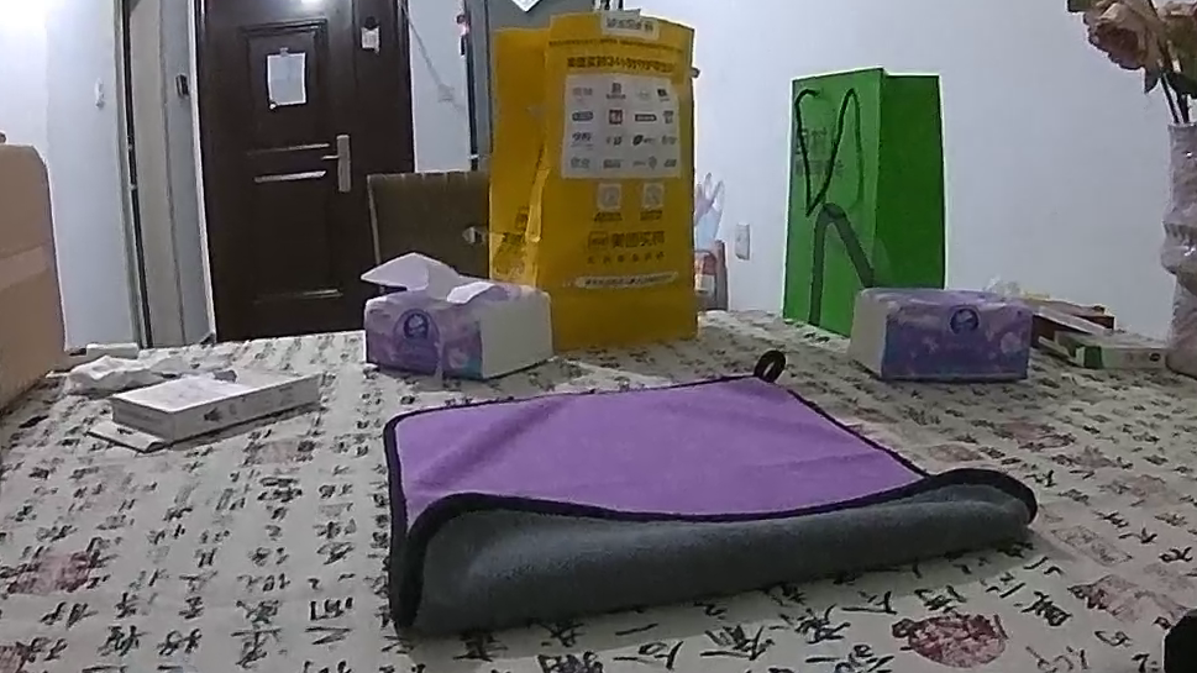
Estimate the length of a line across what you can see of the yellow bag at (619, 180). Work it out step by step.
Real size ≈ 19.1 cm
Endpoints: (491, 183), (693, 179)
Size in the image = √((693 - 491)² + (183 - 179)²) = 202 px
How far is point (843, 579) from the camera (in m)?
0.369
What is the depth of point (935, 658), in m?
0.303
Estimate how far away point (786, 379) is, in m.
0.715
